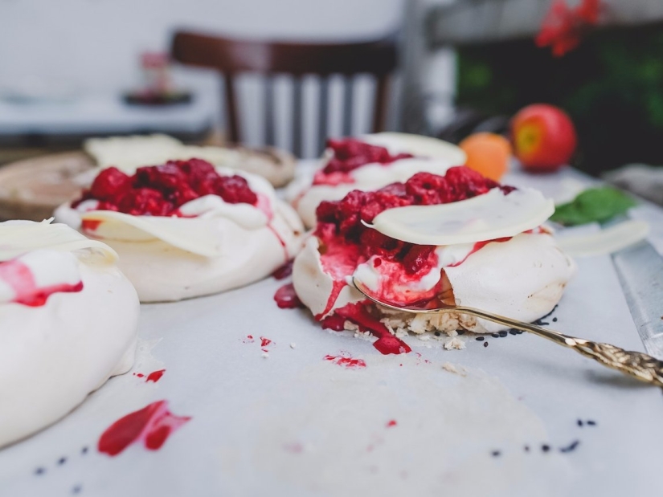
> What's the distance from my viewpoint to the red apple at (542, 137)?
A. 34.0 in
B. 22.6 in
A
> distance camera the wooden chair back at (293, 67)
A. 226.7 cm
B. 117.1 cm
B
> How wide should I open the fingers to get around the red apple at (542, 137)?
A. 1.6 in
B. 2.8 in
B
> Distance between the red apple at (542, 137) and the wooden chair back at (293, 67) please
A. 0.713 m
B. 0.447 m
B
